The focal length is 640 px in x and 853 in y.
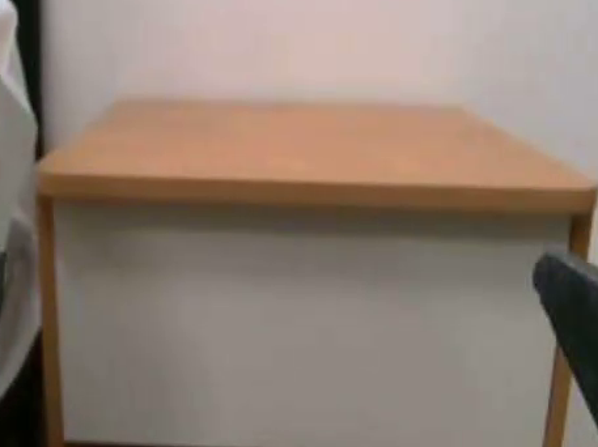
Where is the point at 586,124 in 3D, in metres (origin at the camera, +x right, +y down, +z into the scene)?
(0.333, -0.086, 0.800)

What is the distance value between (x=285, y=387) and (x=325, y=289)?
64 millimetres

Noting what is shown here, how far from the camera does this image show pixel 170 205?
440mm

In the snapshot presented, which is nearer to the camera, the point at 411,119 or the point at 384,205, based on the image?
the point at 384,205

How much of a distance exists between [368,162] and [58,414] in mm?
275

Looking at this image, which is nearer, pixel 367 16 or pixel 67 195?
pixel 67 195

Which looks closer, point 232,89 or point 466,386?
point 466,386

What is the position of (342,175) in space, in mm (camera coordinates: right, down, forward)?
(27, -23, 434)

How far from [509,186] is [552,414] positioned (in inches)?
5.80

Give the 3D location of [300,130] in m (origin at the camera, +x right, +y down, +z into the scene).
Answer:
(0.000, -0.064, 0.593)

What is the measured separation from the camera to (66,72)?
745mm

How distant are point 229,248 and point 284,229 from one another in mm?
40

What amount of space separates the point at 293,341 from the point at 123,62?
1.332ft

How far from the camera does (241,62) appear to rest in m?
0.758

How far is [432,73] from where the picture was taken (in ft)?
2.550

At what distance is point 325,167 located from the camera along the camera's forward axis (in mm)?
459

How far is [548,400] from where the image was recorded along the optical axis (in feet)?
1.606

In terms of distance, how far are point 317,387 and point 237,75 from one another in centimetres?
37.1

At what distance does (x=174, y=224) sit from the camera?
1.453 ft

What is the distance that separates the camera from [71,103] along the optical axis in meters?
0.754

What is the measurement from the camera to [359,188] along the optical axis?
1.394ft
